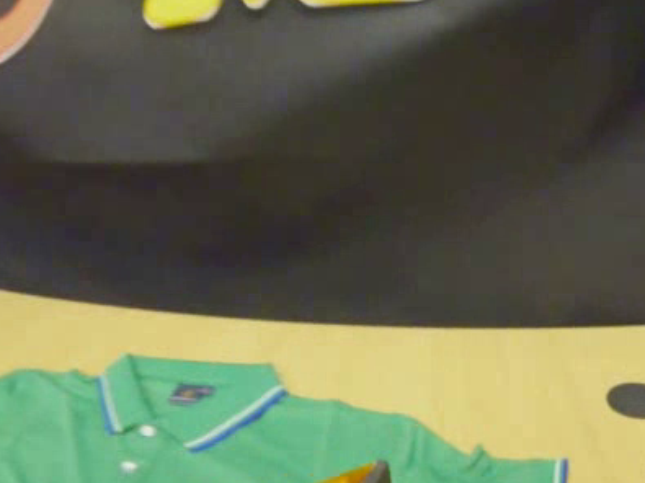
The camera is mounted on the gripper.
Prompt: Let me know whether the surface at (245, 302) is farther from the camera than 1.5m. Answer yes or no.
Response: No

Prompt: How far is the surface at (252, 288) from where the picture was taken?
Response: 66cm

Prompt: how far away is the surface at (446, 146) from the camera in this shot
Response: 46cm

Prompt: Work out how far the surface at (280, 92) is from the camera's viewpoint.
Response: 47cm

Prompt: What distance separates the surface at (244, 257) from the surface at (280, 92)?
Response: 24cm

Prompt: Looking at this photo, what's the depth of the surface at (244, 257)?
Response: 63cm

